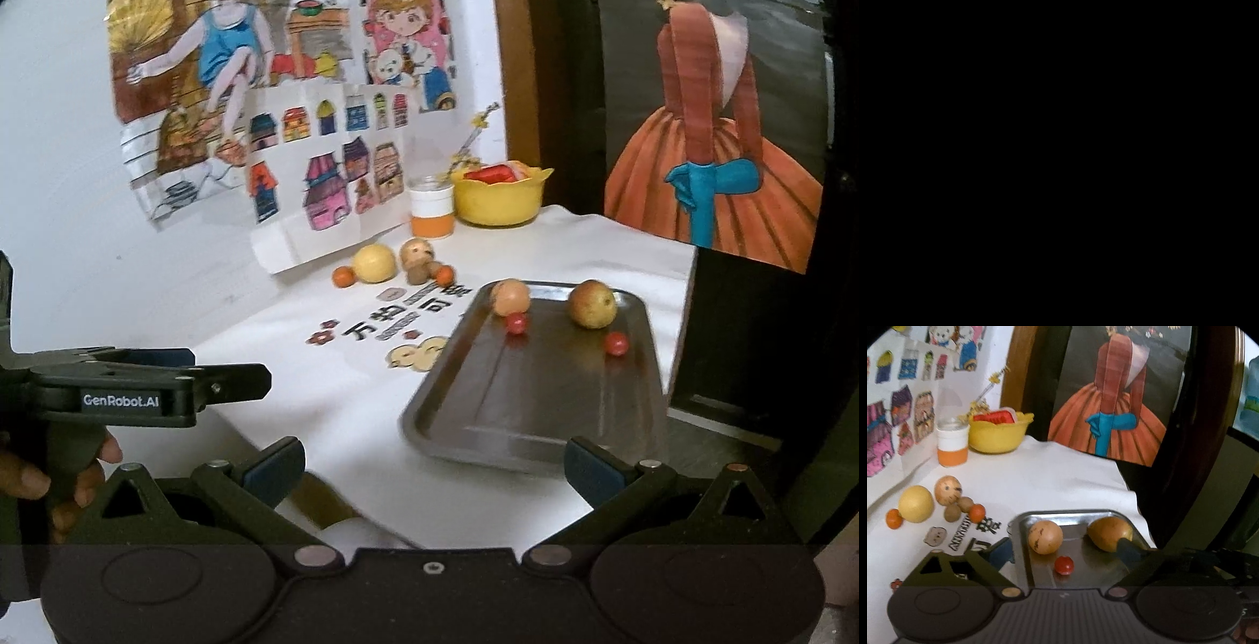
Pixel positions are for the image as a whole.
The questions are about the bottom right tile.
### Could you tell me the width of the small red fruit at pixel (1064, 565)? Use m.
0.025

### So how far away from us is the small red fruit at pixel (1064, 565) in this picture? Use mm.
212

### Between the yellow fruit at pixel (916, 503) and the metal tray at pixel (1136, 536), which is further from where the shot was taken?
metal tray

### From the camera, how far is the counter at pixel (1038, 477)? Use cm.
41.4

